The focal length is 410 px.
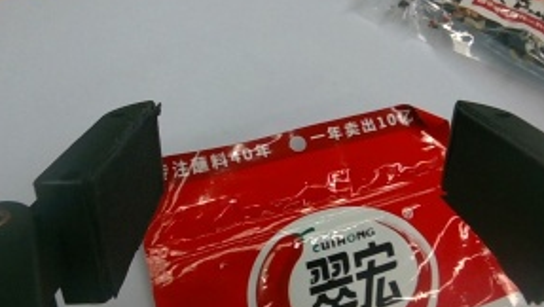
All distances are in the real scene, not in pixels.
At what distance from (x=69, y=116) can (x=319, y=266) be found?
0.464 feet

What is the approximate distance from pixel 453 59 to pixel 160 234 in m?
0.211

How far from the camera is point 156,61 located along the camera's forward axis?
231mm

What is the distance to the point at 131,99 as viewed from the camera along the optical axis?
216 mm

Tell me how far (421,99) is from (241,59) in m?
0.109

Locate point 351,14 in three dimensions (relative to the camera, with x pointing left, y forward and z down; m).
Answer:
(-0.053, 0.273, -0.093)

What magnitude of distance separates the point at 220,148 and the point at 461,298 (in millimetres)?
126

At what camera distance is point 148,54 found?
0.233m

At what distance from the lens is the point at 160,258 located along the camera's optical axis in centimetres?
17.0

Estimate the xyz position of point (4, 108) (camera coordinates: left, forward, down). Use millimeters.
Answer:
(132, 203, -22)

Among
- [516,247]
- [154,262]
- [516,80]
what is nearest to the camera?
[516,247]

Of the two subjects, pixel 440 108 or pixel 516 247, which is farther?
pixel 440 108

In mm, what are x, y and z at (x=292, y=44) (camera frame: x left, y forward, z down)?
(-13, 252, -67)

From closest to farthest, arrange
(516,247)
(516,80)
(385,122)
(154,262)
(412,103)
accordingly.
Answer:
1. (516,247)
2. (154,262)
3. (385,122)
4. (412,103)
5. (516,80)

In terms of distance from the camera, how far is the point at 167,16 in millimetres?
250

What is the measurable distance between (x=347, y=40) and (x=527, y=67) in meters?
0.112

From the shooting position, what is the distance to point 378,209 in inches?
7.57

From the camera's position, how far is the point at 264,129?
0.217 m

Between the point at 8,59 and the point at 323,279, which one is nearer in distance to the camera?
the point at 323,279

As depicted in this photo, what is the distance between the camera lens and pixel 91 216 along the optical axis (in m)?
0.074

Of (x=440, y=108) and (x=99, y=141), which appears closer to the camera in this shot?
(x=99, y=141)

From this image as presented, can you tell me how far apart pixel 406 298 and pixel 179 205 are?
10.6cm

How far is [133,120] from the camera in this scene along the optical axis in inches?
3.74
